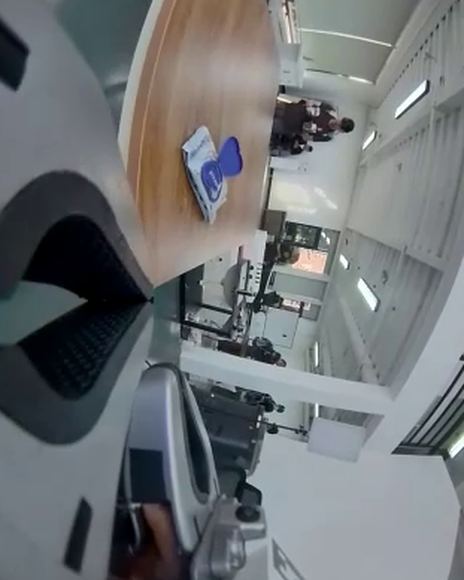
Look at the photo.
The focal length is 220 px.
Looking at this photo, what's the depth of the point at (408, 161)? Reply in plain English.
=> Estimated at 2.76 m.
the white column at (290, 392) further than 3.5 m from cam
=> No
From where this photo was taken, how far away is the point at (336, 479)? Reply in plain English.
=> It's roughly 1.87 m from the lens.
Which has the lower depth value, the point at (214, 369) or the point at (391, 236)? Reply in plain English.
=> The closer one is the point at (214, 369).
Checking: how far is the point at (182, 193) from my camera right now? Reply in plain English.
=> Maybe 0.46 m.
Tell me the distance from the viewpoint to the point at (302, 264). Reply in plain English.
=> Roughly 5.02 m.
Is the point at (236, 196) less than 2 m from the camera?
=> Yes
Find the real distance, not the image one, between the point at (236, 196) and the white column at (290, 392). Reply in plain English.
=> I'd say 2.01 m.
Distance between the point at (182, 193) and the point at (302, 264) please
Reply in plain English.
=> approx 4.89 m
